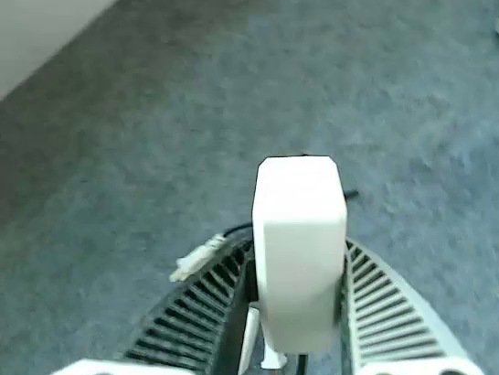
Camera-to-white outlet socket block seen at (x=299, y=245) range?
About 4.3 in.
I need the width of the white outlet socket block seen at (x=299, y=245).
About 0.9 in.
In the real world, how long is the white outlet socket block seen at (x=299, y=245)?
About 2.4 in.
